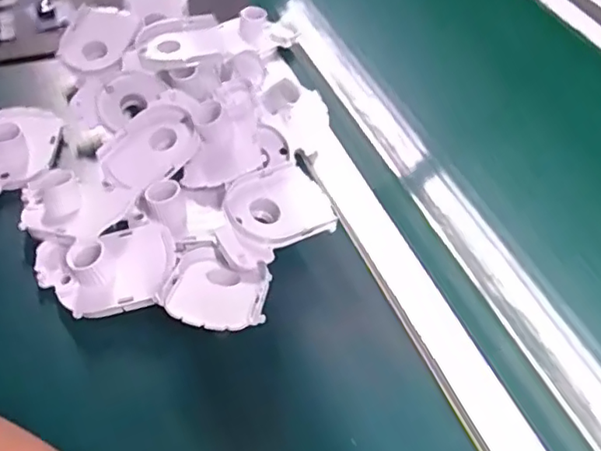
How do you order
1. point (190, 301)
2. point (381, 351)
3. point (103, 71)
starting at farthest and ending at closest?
point (103, 71) > point (381, 351) > point (190, 301)

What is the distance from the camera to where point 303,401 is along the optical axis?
39.0 centimetres

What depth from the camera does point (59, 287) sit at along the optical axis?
414 mm

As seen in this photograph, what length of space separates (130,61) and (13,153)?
5.27 inches

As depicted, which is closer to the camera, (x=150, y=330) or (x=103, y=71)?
(x=150, y=330)

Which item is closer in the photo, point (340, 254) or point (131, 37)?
point (340, 254)

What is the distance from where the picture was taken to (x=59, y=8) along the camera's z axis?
1.961ft

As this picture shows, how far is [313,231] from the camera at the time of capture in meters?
0.45

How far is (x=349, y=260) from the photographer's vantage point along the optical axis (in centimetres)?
44.8

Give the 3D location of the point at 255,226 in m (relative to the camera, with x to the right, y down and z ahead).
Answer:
(-0.034, 0.001, 0.442)

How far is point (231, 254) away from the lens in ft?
1.38

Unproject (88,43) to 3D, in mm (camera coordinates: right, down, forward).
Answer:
(-204, -175, 561)

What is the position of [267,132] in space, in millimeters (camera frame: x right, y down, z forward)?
(-28, -77, 492)

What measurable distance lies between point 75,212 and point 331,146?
0.24m

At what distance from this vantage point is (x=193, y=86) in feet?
1.77

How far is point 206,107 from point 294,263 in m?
0.15

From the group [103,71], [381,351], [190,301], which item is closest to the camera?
[190,301]

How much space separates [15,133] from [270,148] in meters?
0.20

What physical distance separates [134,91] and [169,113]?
5.3cm

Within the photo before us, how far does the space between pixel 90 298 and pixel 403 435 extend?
22.7cm

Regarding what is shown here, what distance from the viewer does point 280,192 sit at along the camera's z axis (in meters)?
0.46

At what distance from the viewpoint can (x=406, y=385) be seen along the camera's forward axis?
1.337ft

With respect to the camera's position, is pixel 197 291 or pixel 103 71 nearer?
pixel 197 291
